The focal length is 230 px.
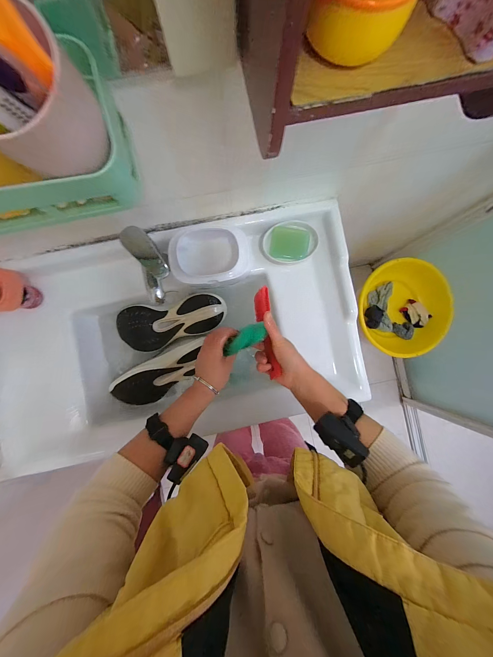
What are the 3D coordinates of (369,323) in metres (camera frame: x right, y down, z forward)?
(0.486, -0.019, 0.920)

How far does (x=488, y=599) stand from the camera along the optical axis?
0.447 ft

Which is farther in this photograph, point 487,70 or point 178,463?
point 178,463

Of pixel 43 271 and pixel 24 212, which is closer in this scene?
pixel 24 212

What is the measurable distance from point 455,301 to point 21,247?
1278mm

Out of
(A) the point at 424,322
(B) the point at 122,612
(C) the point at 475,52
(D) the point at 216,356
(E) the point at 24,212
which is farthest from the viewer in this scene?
(A) the point at 424,322

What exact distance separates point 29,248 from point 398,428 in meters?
1.694

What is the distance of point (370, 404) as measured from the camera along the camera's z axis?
4.375 ft

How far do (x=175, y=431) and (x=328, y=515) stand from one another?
267mm

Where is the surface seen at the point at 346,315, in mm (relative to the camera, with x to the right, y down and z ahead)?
(227, -30, 532)

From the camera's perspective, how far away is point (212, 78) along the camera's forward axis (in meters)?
0.235

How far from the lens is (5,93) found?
0.466 ft

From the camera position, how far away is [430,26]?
0.547ft

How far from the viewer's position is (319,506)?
189mm

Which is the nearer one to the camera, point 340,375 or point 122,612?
point 122,612

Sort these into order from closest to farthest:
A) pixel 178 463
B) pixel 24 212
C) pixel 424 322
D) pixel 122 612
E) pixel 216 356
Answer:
1. pixel 122 612
2. pixel 24 212
3. pixel 178 463
4. pixel 216 356
5. pixel 424 322

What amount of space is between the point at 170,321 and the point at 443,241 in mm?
997

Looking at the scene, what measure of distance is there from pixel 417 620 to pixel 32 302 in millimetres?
714

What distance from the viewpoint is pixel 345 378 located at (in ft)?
1.701

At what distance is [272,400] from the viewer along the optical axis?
0.516 meters

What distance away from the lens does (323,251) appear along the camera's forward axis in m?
0.546

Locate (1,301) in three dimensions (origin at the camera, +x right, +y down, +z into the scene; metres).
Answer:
(-0.507, -0.055, 0.482)

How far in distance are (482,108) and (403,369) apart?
1.275m
